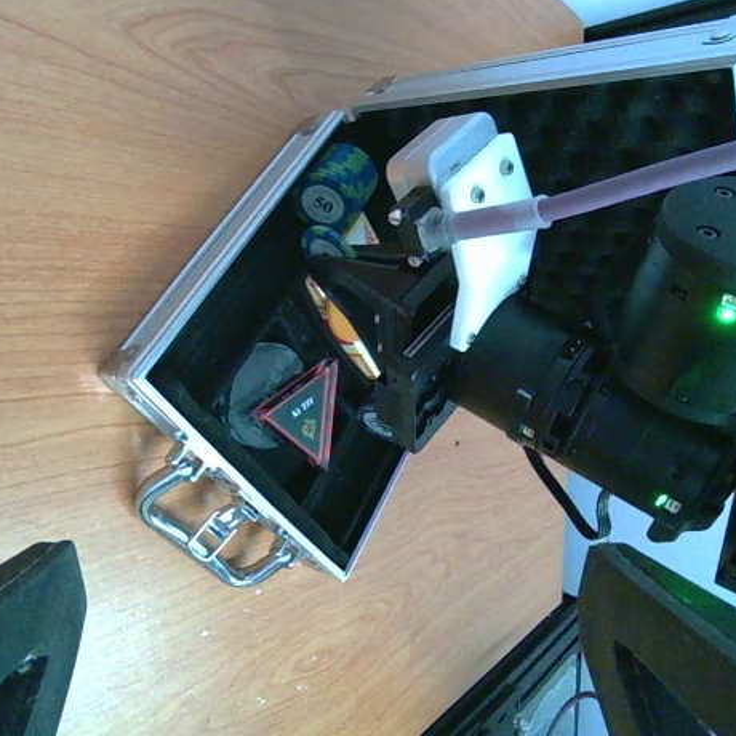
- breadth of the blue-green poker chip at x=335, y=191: 2.1 in
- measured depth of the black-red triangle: 14.5 in
